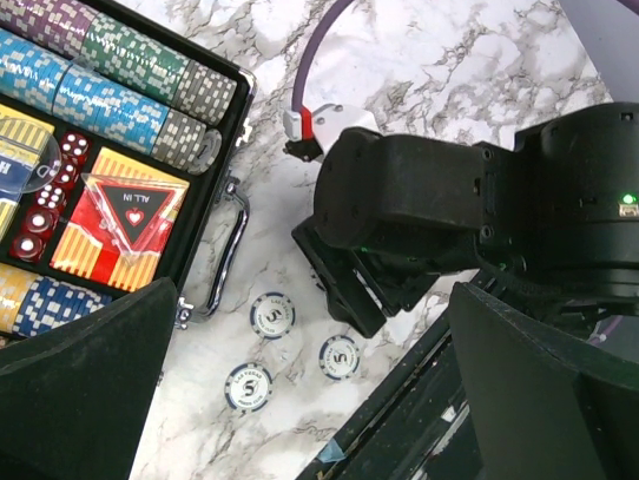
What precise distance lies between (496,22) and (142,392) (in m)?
0.591

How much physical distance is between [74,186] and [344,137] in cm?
20.9

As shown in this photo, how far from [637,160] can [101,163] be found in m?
0.322

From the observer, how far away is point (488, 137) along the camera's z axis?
0.531m

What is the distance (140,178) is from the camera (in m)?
0.338

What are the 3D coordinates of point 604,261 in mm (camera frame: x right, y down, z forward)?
(115, 9, 182)

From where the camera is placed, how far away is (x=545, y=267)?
0.205 metres

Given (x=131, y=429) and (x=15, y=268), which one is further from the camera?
(x=15, y=268)

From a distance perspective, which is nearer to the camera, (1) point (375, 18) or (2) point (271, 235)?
(2) point (271, 235)

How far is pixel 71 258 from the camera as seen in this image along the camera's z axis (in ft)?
1.043

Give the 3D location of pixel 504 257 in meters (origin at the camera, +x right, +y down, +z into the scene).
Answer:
(0.089, 0.009, 0.221)

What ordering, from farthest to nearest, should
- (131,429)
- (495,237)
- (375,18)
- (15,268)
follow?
1. (375,18)
2. (15,268)
3. (495,237)
4. (131,429)

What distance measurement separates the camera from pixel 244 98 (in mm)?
369

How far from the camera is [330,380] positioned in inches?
16.54

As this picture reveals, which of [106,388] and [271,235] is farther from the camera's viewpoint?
[271,235]

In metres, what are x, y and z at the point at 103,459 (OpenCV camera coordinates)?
(-0.050, 0.050, 0.106)

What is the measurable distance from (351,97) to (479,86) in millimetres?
176

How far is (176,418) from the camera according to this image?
1.191ft

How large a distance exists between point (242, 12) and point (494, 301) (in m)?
0.388

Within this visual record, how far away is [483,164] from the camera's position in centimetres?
21.4

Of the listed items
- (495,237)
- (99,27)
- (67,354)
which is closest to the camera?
(67,354)

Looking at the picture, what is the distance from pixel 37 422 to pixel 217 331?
30.4cm

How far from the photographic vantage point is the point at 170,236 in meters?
0.346
